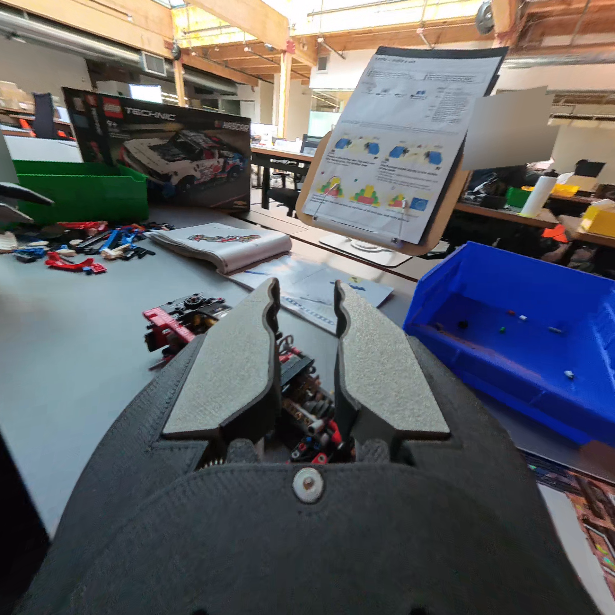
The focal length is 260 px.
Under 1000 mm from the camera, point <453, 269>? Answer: yes
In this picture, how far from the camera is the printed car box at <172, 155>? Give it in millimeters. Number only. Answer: 756
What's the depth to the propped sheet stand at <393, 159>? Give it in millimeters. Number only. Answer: 556
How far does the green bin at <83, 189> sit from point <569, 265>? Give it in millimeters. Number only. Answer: 2271
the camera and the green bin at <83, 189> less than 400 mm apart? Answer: no
